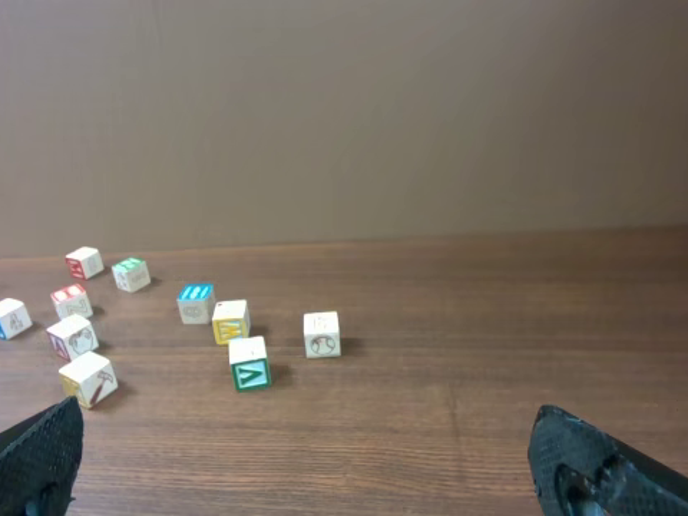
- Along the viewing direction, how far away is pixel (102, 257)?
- It's roughly 625 millimetres from the lens.
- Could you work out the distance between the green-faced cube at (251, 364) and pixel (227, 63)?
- Somewhere around 360 millimetres.
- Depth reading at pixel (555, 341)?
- Roughly 412 millimetres.
